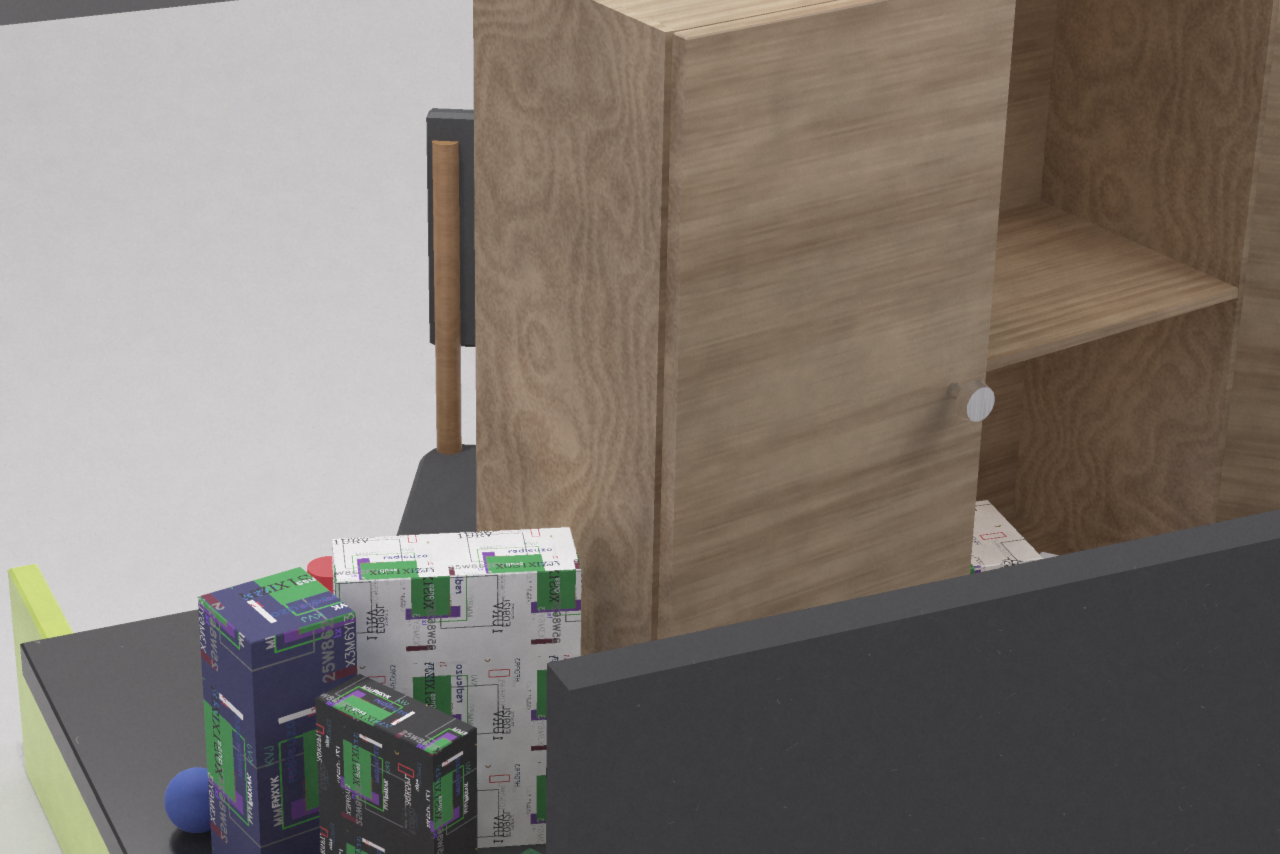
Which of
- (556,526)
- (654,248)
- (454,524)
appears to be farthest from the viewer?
(454,524)

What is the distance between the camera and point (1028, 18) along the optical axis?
80.59 inches

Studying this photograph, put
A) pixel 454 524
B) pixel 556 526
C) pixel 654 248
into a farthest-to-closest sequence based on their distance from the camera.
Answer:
pixel 454 524
pixel 556 526
pixel 654 248

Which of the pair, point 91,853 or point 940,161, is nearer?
point 940,161

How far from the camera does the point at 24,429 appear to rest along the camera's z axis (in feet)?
13.603

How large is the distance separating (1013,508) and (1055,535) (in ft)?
0.164

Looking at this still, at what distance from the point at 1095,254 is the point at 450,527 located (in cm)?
104.3

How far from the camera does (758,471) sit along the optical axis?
5.708 feet

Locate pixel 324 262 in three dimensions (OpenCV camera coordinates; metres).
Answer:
(-0.543, -0.283, 4.766)

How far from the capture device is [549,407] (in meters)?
1.796

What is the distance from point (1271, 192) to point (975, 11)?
0.347 m

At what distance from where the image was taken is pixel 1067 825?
1.076 metres

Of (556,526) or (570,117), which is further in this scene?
(556,526)

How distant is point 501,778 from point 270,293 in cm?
293.0

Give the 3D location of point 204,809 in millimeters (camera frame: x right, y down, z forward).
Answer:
(-283, 249, 1800)

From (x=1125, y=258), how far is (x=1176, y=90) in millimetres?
128

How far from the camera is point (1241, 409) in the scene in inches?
79.26

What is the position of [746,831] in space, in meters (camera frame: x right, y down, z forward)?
(0.039, 0.147, 1.008)

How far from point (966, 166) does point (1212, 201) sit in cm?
30.3

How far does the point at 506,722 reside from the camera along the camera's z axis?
177.4 cm

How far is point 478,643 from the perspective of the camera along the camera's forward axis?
1746mm

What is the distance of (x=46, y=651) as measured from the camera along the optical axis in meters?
2.032

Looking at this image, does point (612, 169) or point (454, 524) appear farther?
point (454, 524)
